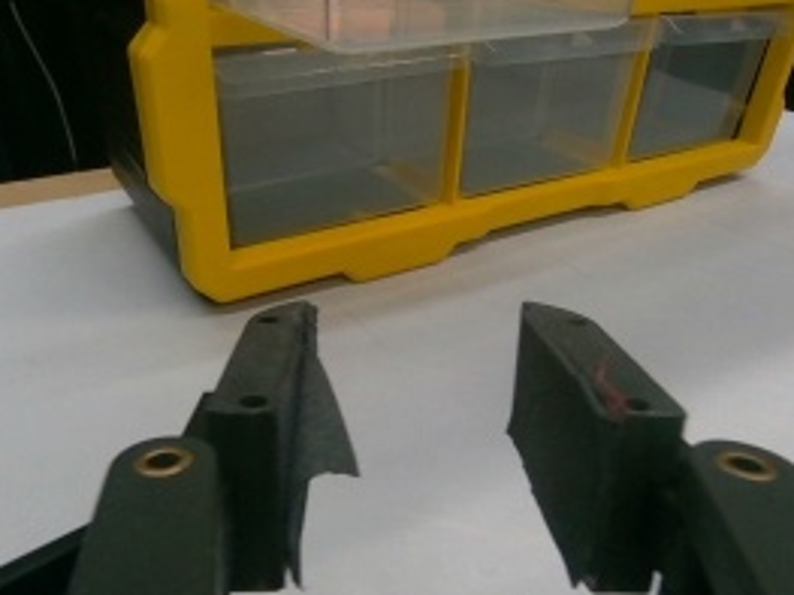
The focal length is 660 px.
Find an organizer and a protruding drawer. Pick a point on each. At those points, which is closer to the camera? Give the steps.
Organizer: pixel (200, 252), depth ≈ 26.5 cm
Protruding drawer: pixel (439, 4), depth ≈ 18.3 cm
Depths: 18.3 < 26.5
Answer: protruding drawer
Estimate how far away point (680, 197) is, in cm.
41.6
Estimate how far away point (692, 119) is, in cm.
40.5
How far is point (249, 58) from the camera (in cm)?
24.0
